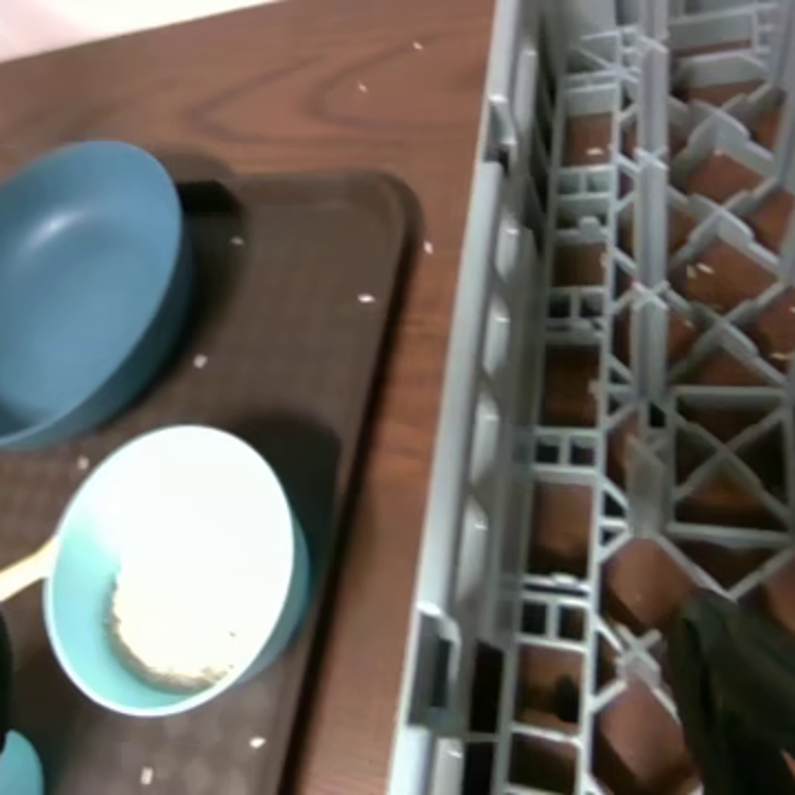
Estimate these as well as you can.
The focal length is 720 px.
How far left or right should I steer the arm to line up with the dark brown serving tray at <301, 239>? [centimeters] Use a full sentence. Measured left/right from the fingertips, the dark brown serving tray at <301, 239> sits 1.7 cm to the left.
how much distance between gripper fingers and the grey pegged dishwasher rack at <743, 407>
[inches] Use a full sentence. Measured at the fingertips, my distance to the grey pegged dishwasher rack at <743, 407> is 9.6 in.
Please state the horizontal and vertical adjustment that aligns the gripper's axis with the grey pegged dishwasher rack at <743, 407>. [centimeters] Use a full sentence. In gripper coordinates, pointing the fingers straight at the grey pegged dishwasher rack at <743, 407> calls for a shift of 16.0 cm to the right and 4.8 cm down.
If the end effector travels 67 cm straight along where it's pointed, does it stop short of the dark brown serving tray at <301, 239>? No
